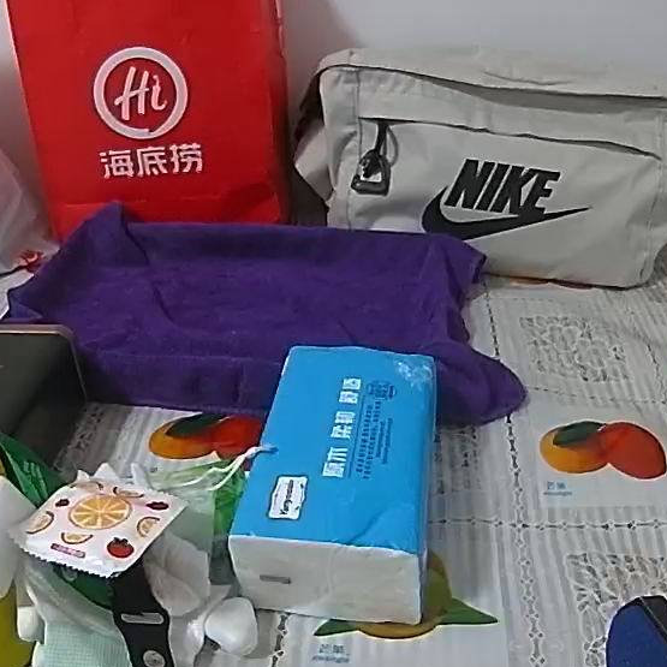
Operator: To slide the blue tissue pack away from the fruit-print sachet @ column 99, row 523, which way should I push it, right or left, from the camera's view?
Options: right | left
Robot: right
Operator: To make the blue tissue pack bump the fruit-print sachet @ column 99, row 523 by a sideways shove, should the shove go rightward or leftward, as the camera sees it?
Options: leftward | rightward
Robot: leftward
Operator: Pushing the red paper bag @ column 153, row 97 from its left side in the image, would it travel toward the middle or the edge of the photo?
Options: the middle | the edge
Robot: the middle
